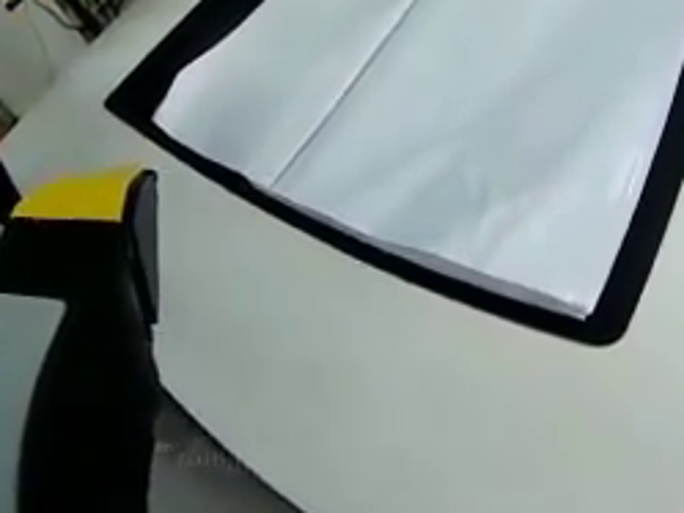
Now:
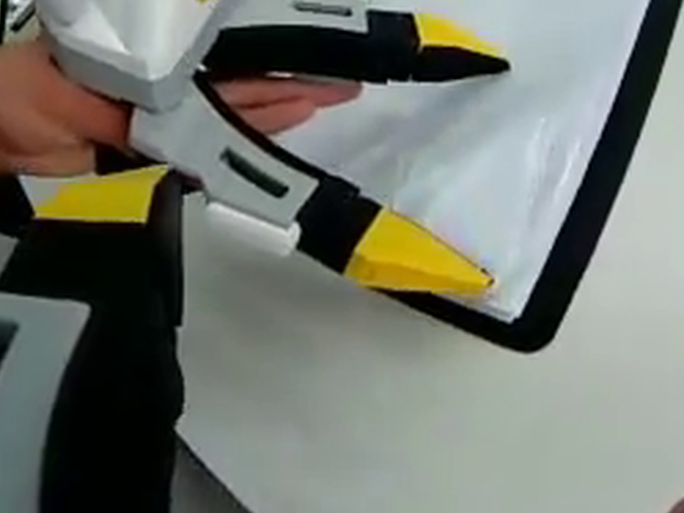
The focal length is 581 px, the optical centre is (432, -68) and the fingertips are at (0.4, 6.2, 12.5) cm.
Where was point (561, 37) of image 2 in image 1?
[609, 59]
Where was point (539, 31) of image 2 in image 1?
[584, 53]
